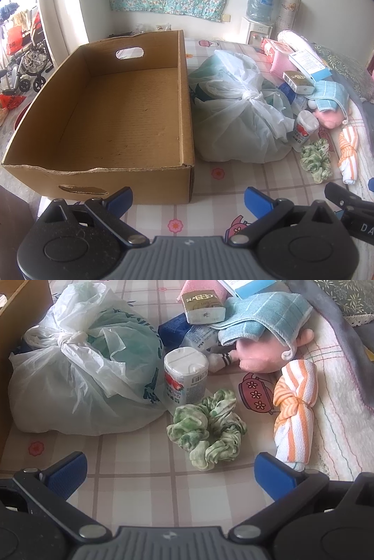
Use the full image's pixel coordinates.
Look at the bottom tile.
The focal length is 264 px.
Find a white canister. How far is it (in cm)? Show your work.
Position in the image: (185, 379)
Edge pixels: (164, 376), (206, 376)
Apparent size = 206 − 164 = 42 px
Real size ≈ 4.7 cm
Depth = focal length × real size / apparent size = 264 × 4.7 / 42 = 29.5 cm
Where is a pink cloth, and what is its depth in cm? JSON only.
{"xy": [201, 281], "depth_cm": 47.3}
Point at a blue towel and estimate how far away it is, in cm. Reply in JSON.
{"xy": [264, 316], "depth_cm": 30.0}
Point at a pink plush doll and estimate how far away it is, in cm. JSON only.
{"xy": [268, 355], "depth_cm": 31.1}
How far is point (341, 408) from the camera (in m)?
0.257
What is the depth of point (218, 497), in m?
0.243
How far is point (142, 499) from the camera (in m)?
0.244
